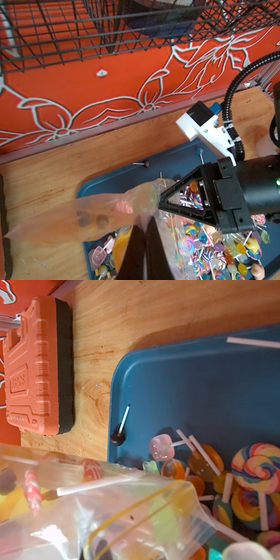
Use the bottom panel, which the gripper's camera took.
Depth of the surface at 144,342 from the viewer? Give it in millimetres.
221 mm, roughly.

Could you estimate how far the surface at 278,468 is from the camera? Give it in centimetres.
About 13.3 cm.

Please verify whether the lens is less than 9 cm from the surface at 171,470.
No

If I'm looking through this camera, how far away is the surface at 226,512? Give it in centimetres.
It's 14.5 cm away.

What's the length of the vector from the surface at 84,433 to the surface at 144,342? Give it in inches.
About 6.2 in apart.

